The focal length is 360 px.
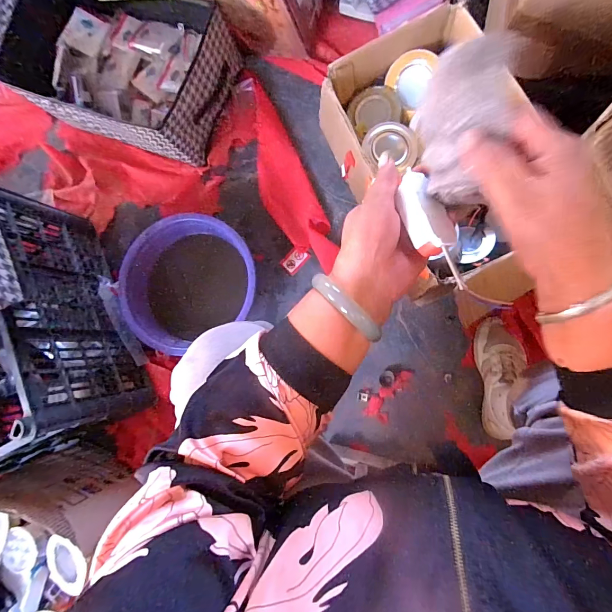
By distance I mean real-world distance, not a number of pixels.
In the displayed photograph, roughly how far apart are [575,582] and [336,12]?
110.6 centimetres

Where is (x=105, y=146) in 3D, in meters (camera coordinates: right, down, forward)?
(-0.509, -0.407, 0.952)

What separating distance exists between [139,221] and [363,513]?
2.935 feet

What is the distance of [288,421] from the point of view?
0.877 ft

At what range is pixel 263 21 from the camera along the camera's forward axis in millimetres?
775

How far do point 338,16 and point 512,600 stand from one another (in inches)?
43.65

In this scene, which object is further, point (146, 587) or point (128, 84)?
point (128, 84)

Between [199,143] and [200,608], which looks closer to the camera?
[200,608]

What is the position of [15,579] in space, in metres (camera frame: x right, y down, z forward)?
(-0.504, 0.478, 0.653)

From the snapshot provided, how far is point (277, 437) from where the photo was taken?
266 millimetres

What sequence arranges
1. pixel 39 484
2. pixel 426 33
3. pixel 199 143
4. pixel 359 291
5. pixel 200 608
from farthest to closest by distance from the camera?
1. pixel 199 143
2. pixel 39 484
3. pixel 426 33
4. pixel 359 291
5. pixel 200 608

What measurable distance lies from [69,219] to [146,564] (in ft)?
2.890

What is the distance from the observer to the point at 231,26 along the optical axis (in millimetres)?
794

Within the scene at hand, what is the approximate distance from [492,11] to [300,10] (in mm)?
392

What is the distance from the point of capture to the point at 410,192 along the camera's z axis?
286 millimetres

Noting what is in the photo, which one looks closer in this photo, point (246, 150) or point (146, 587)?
point (146, 587)

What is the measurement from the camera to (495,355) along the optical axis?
0.667 metres

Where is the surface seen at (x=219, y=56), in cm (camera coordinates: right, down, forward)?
(-18.5, -54.4, 79.6)

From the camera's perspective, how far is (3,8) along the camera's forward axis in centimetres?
90.4

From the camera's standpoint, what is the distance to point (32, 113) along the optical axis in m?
1.073

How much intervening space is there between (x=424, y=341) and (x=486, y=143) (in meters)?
0.596

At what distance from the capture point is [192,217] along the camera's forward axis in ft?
2.725

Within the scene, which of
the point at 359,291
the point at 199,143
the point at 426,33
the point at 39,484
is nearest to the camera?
the point at 359,291
